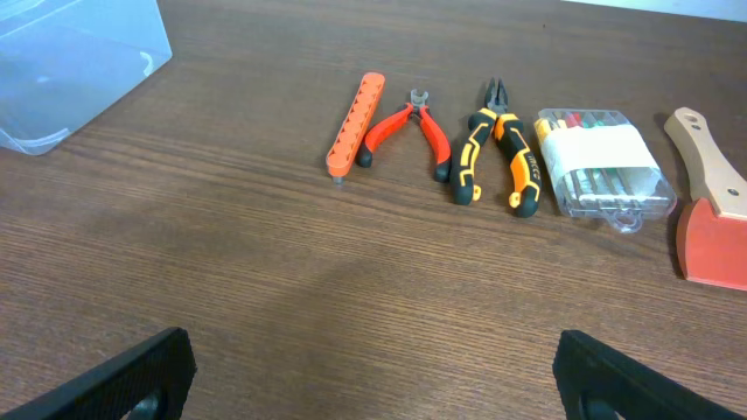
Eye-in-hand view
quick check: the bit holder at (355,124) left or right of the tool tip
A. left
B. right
A. left
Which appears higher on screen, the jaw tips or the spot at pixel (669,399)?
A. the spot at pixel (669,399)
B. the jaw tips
B. the jaw tips
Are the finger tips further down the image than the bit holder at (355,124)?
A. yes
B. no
A. yes
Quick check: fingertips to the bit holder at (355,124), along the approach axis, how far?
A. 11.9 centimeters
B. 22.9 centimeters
B. 22.9 centimeters
